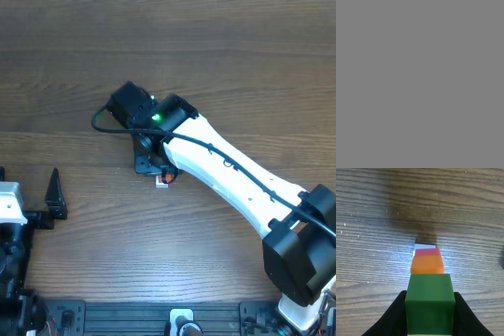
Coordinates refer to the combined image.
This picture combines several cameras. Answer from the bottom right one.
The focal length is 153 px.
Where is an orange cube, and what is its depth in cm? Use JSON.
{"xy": [427, 265], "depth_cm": 12.5}
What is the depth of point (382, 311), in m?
0.225
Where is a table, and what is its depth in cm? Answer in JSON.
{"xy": [336, 224], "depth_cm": 18.0}
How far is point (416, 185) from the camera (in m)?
0.168
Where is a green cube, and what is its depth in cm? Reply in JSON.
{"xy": [430, 304], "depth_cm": 8.2}
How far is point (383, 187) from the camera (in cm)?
16.8
